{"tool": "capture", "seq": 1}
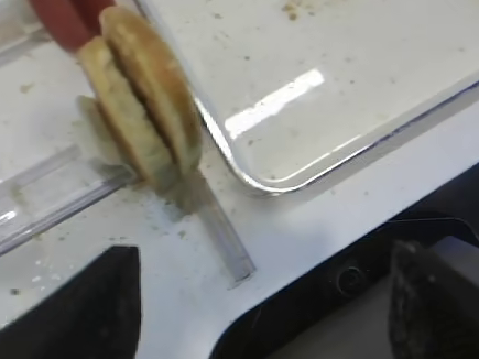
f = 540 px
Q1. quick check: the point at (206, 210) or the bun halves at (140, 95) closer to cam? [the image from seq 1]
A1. The nearer one is the bun halves at (140, 95).

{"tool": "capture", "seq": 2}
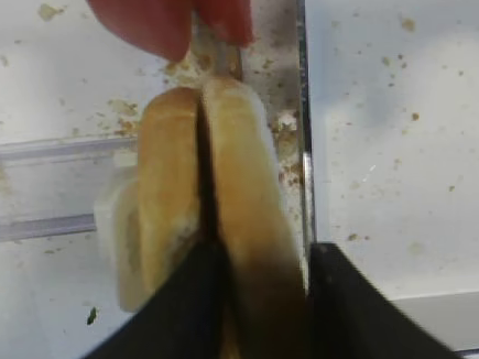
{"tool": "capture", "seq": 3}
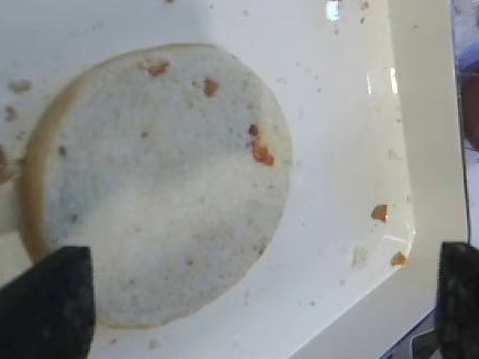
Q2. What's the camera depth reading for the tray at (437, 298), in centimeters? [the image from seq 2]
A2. Roughly 22.5 cm from the viewpoint.

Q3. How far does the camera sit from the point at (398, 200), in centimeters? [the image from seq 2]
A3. About 20.9 cm.

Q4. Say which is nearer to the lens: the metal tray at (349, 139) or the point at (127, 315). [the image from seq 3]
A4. The point at (127, 315) is closer to the camera.

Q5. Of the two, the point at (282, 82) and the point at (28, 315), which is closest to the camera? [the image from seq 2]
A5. It looks like the point at (282, 82) is nearer.

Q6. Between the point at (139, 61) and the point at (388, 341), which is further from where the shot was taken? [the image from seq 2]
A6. The point at (139, 61) is further.

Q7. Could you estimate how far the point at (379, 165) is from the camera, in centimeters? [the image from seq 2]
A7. It's about 20.3 cm away.

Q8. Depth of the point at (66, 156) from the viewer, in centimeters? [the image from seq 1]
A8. It's about 32.0 cm away.

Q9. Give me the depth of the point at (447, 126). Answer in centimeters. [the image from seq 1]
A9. Roughly 33.6 cm from the viewpoint.

